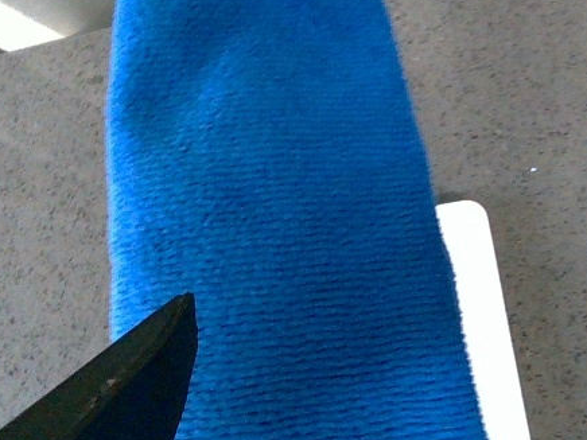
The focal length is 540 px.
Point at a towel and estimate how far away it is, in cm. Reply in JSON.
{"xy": [271, 195], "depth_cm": 14.0}
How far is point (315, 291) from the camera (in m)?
0.133
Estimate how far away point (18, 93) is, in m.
0.392
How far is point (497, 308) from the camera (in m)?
0.269
